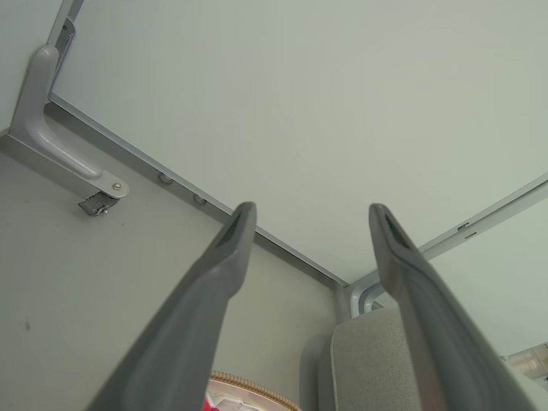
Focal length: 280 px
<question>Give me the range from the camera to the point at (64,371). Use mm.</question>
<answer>423 millimetres</answer>
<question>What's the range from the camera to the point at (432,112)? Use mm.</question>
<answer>533 millimetres</answer>
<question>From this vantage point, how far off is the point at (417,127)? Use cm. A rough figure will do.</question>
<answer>56 centimetres</answer>
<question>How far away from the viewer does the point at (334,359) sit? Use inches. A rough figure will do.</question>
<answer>24 inches</answer>
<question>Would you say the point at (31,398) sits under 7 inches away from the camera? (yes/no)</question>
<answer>No</answer>
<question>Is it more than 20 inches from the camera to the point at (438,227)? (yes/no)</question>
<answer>Yes</answer>
